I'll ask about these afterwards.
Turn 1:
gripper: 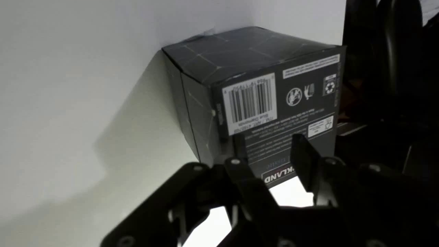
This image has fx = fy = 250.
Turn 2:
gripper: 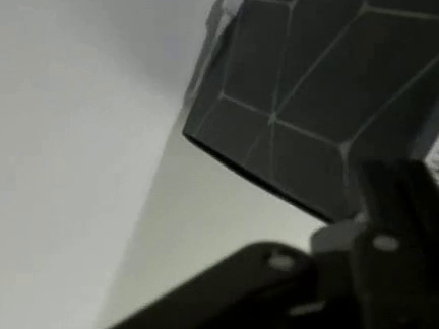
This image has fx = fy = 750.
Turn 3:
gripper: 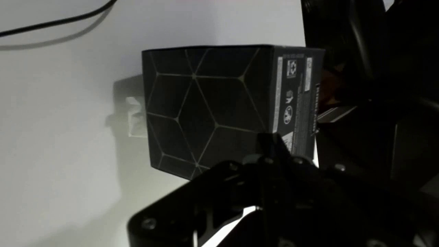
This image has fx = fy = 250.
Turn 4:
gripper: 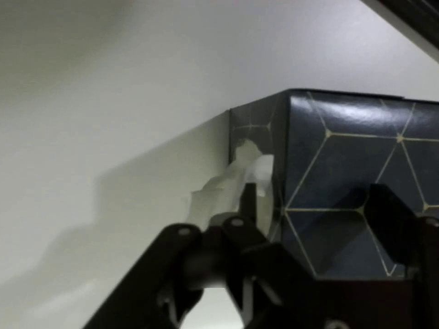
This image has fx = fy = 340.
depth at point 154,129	25 cm
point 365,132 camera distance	15 cm
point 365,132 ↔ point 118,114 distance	17 cm
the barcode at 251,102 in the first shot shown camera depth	18 cm
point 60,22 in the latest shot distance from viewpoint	23 cm
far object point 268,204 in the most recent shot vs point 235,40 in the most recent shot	point 235,40 in the most recent shot
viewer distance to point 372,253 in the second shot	12 cm
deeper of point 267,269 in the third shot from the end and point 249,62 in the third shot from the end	point 249,62 in the third shot from the end
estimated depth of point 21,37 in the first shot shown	21 cm
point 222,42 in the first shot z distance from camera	24 cm
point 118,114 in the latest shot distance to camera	24 cm
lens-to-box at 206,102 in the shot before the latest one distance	19 cm
